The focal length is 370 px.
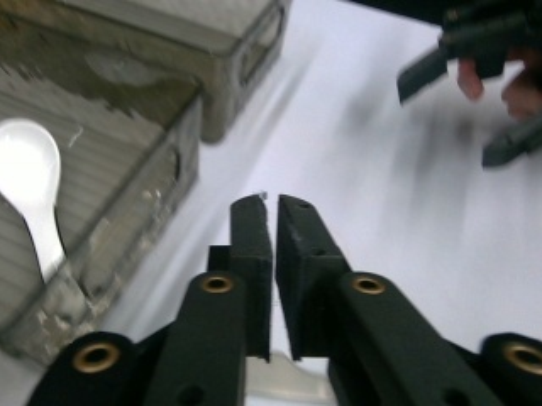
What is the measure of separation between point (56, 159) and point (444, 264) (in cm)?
25.7

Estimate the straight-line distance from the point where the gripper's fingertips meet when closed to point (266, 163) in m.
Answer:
0.16

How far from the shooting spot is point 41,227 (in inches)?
7.76

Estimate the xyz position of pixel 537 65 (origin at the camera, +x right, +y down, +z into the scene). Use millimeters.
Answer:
(180, -94, 266)

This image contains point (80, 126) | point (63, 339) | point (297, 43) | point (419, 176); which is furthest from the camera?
point (297, 43)

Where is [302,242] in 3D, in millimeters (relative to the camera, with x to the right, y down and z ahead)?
(7, 9, 83)

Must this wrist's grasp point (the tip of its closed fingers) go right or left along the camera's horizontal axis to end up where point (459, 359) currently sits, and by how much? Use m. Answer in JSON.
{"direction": "right", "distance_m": 0.027}

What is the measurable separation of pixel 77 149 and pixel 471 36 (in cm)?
27.6

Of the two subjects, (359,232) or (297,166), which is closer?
(359,232)

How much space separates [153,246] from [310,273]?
15.6cm

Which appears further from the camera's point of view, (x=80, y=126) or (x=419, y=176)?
(x=419, y=176)

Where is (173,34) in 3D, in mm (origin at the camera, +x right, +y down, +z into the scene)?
(-96, -166, 352)

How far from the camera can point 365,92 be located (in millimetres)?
344

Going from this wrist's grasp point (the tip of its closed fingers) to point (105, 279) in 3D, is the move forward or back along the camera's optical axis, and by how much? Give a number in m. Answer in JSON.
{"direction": "forward", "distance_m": 0.053}

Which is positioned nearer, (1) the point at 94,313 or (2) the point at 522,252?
(1) the point at 94,313

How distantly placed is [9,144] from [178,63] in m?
0.12

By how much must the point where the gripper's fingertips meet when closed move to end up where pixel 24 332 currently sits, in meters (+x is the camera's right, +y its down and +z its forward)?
(-0.085, 0.039, 0.006)

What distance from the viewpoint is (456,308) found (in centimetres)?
22.9

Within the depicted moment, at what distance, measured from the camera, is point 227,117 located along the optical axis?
0.873 ft

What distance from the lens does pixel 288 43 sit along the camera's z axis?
373 mm

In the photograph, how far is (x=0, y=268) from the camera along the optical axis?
0.19m

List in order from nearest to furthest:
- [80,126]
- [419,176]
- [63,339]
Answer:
[63,339] → [80,126] → [419,176]

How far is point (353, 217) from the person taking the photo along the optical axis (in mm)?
256

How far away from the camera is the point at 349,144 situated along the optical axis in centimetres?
29.9

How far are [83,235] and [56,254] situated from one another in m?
0.08

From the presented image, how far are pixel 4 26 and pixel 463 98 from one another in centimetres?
38.4

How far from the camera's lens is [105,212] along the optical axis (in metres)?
0.14
